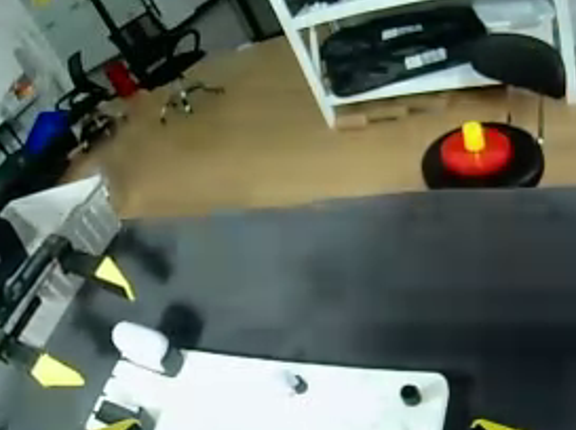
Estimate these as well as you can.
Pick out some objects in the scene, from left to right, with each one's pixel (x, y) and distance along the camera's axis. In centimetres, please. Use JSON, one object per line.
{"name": "black office chair", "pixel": [81, 106], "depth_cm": 340.5}
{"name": "black office chair", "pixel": [159, 57], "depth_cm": 296.8}
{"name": "black bag", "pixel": [372, 53], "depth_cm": 178.7}
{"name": "white metal shelf", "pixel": [461, 76], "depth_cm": 172.1}
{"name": "black office chair", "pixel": [532, 64], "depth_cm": 89.0}

